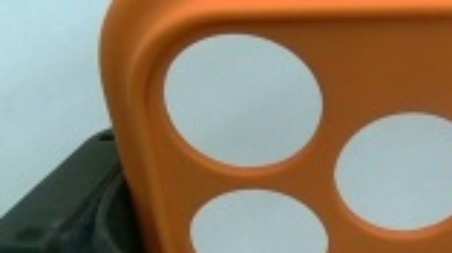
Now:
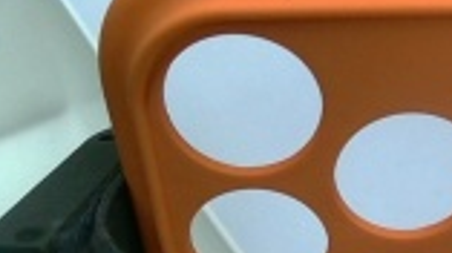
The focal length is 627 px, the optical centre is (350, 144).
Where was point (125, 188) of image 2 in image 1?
on the gripper
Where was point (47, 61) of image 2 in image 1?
out of view
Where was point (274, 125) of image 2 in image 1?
out of view
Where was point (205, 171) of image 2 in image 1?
on the gripper
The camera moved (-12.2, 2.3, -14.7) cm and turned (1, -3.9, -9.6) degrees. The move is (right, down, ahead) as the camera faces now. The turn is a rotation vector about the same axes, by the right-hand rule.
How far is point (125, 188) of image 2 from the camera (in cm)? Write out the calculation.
Same point in image 1: it moves with the camera, so can't triangulate
Depth by eye ≈ 7.9 cm
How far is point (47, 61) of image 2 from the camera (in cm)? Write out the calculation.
Same point in image 1: out of view, so can't triangulate
Depth by eye ≈ 31.1 cm
